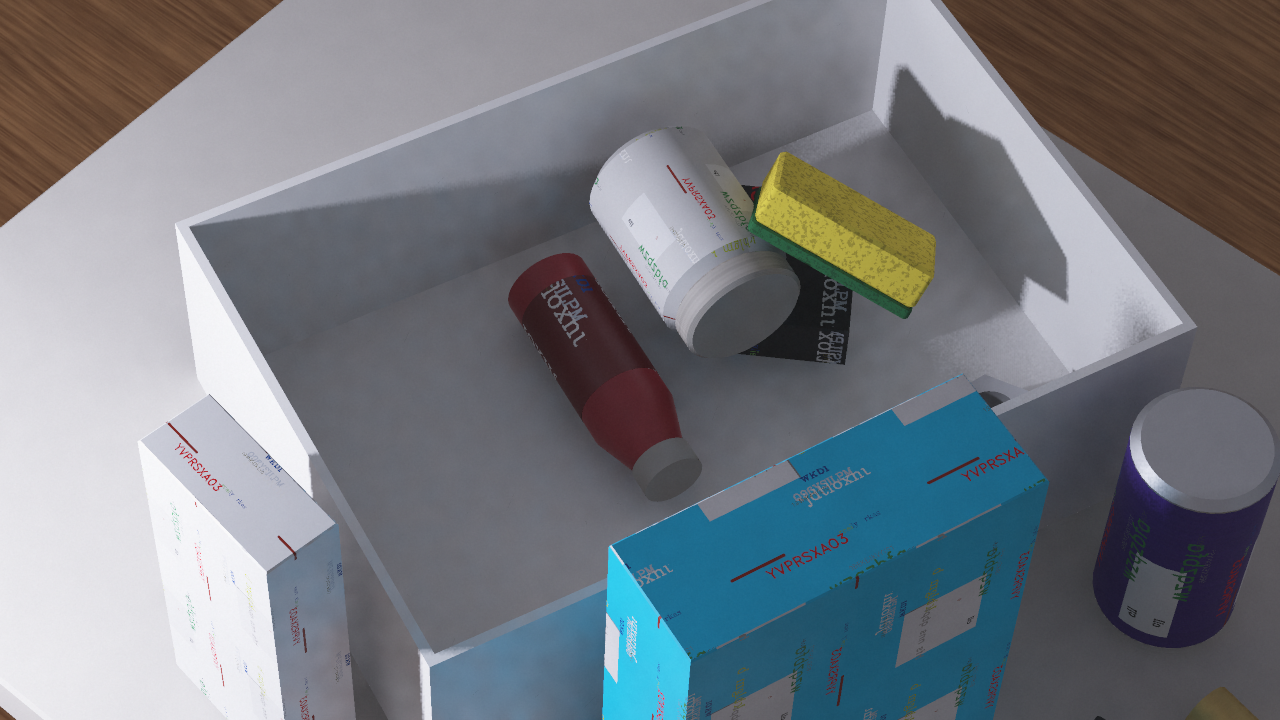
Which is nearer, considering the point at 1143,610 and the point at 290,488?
the point at 290,488

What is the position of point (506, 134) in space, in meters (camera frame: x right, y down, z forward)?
(-0.063, -0.106, 1.506)

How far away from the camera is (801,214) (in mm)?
1471

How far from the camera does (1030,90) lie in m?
2.85

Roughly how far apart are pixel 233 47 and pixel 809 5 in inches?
12.39

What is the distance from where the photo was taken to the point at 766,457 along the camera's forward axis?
1516 mm

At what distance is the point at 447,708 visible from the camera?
4.409 ft

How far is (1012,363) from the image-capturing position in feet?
5.09

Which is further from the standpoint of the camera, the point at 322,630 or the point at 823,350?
the point at 823,350

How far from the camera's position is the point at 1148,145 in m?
2.82

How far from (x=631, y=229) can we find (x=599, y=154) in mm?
71

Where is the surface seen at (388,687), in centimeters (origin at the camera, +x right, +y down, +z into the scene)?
(-11.0, 14.4, 140.3)

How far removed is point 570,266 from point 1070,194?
240 millimetres

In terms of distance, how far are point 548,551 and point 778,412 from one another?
0.14 metres

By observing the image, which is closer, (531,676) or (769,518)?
(769,518)

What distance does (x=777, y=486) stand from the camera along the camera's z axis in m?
1.24

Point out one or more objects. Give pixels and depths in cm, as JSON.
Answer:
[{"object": "bottle", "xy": [604, 373], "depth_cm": 149.2}, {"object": "sponge", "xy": [843, 235], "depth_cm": 147.3}]

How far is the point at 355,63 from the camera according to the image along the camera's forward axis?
1657 mm
